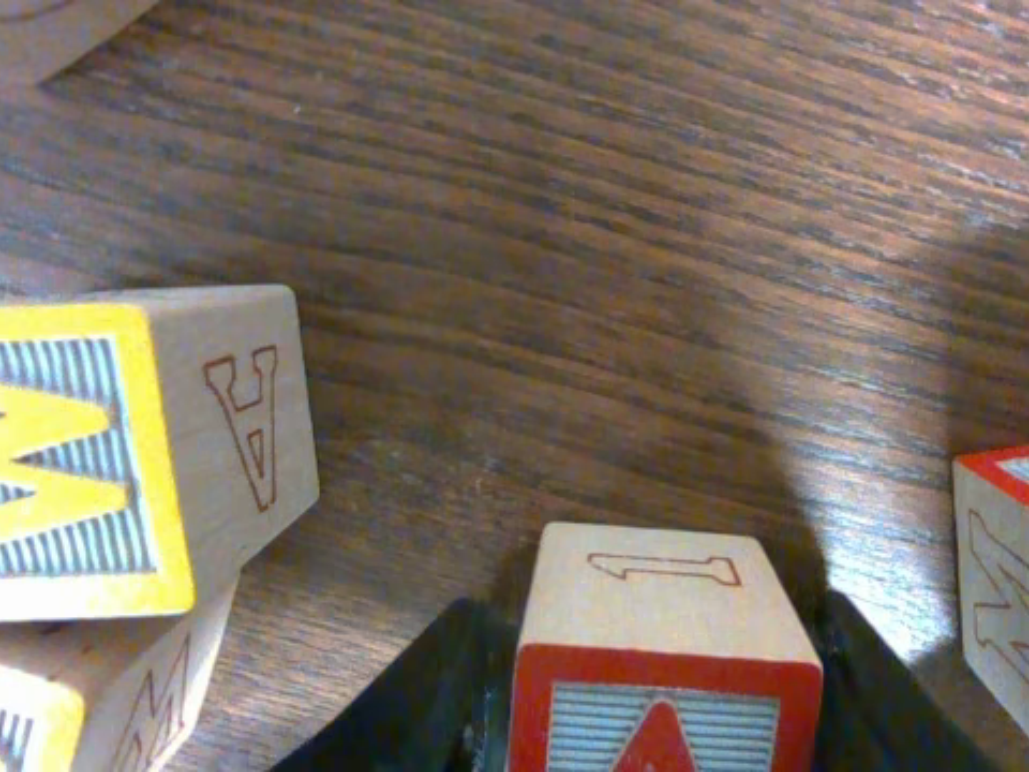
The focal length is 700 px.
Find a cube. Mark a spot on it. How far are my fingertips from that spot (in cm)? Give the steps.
Where the fingertips would meet: pixel (601, 639), depth: about 9.5 cm
Cube: pixel (667, 667), depth: about 6.9 cm
Ahead = object depth - fingertip depth = 6.9 - 9.5 = -2.6 cm
Right of the fingertips: about 0.7 cm
Down from the fingertips: about -0.6 cm
Straight-line distance = sqrt(ahead^2 + right^2 + down^2) = sqrt((-2.6)^2 + 0.7^2 + (-0.6)^2) = 2.8 cm
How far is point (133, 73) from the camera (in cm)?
8.7
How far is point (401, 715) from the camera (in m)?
0.062
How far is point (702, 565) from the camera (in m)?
0.088
